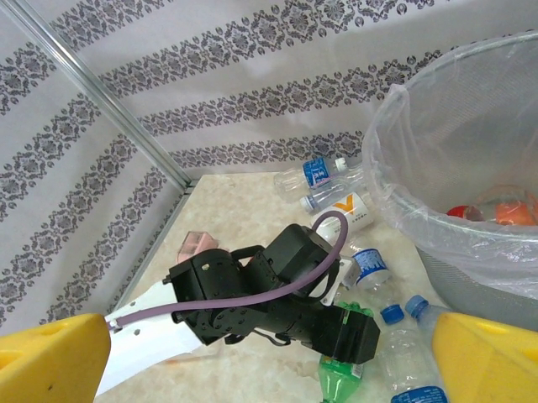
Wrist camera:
With the dark blue label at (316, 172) as the destination, does the green bottle travel closer to the camera or farther from the camera?
a: closer b: farther
Answer: b
Is the width of the dark blue label shorter than 7 cm?
a: Yes b: No
Answer: a
Compared with the dark blue label, is the green bottle down or up in the picture?
a: up b: down
Answer: b
